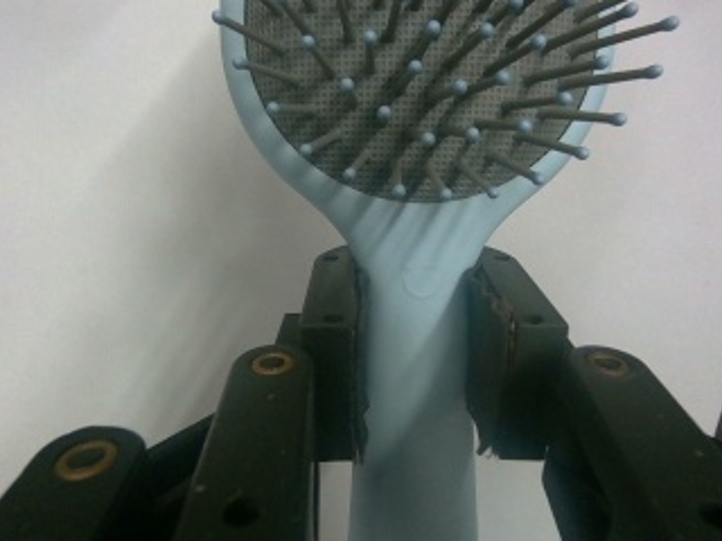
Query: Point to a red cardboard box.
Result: The camera can't see the red cardboard box from here.
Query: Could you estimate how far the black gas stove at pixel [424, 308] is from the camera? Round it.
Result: I can't spot any black gas stove.
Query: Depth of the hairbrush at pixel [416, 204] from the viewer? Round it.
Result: ~0.09m
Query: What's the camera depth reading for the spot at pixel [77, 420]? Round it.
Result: ~0.16m
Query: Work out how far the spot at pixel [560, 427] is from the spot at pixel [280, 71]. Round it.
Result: ~0.07m
